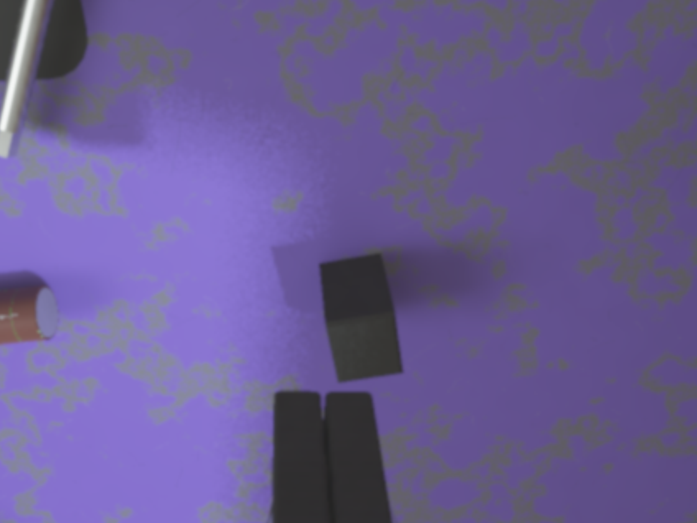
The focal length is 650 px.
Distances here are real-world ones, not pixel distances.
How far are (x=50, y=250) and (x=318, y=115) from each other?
114 mm

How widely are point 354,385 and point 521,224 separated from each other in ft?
0.33

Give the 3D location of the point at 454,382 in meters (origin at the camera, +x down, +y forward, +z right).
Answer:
(0.053, 0.295, 0.046)

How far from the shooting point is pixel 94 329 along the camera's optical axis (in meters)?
0.26

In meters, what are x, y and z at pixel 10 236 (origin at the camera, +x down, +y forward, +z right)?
(-0.009, 0.230, -0.126)

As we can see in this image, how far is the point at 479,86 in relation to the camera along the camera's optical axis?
21.6cm

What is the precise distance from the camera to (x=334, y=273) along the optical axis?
24.2 centimetres

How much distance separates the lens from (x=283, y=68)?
205 millimetres

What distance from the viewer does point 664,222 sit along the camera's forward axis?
0.836 ft

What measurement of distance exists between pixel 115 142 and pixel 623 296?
206mm

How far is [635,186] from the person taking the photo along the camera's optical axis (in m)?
0.24

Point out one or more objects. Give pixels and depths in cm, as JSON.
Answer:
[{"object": "block", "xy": [360, 318], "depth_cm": 22.0}]

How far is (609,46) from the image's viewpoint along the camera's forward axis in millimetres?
213

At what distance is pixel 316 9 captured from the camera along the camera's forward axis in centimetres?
19.6
